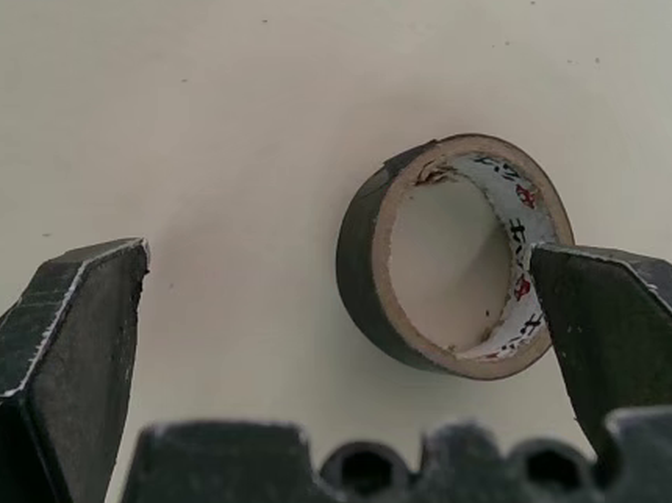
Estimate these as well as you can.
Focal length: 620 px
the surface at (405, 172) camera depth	11.9 centimeters
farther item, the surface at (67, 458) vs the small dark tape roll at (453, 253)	the small dark tape roll at (453, 253)
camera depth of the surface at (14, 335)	6.3 centimeters
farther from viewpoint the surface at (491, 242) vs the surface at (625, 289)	the surface at (491, 242)
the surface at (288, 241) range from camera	12.6 centimeters
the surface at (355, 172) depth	13.3 centimeters
